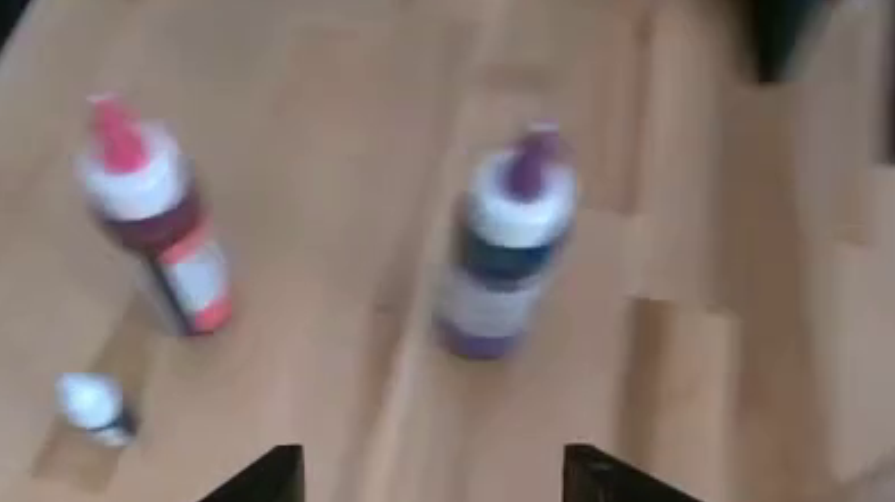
Question: Suppose the red-labelled bottle at (135, 166) gets carried past the purple bottle at (523, 189) to its far side. Would it go right or left across the image?
Answer: right

Question: If you cut the photo vertically between the red-labelled bottle at (135, 166) and the purple bottle at (523, 189), would the purple bottle at (523, 189) be on the right-hand piece?
Answer: yes

